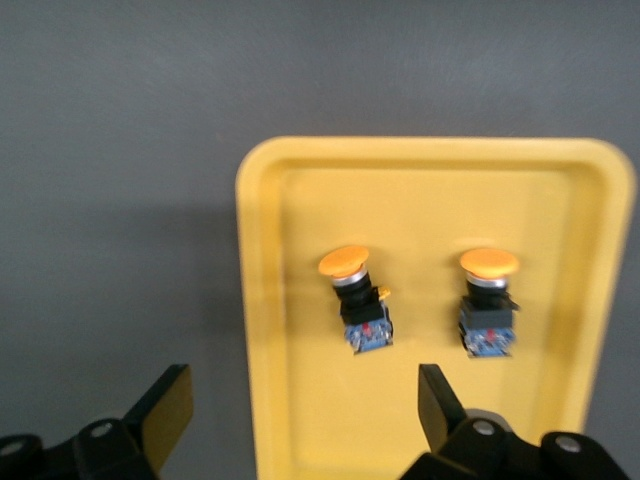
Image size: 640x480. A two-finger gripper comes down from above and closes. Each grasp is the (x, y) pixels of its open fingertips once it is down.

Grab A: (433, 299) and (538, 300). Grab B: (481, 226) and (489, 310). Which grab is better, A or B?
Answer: A

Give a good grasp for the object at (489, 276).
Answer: [[445, 301], [525, 295]]

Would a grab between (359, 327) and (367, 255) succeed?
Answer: No

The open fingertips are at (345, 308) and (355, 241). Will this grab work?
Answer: No

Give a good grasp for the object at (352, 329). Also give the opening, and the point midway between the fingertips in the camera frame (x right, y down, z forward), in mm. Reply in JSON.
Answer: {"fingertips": [[327, 303], [400, 280]], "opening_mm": 62, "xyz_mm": [33, 41, 311]}

